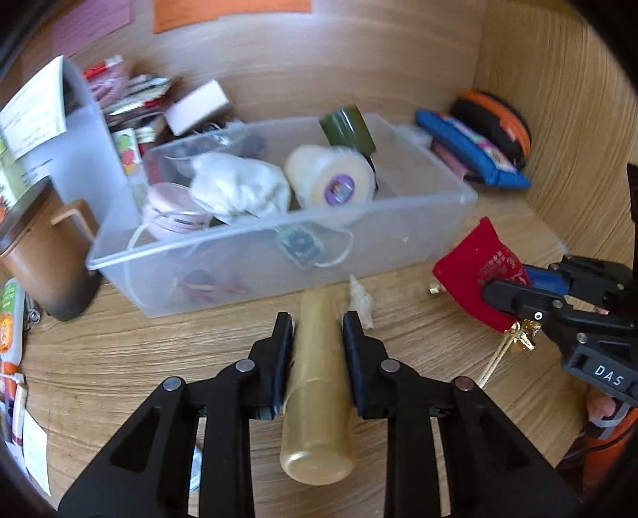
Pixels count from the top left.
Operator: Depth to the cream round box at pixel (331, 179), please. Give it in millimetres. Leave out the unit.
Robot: 184
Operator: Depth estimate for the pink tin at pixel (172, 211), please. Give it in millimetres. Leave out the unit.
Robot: 155
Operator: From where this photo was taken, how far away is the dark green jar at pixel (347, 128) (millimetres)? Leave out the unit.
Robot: 201
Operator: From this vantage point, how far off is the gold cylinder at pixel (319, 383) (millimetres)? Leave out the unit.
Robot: 71
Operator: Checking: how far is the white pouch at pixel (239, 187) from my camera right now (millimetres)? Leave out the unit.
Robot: 170
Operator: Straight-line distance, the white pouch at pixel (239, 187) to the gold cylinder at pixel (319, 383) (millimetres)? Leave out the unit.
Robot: 148
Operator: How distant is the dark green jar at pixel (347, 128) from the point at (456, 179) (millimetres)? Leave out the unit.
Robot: 109
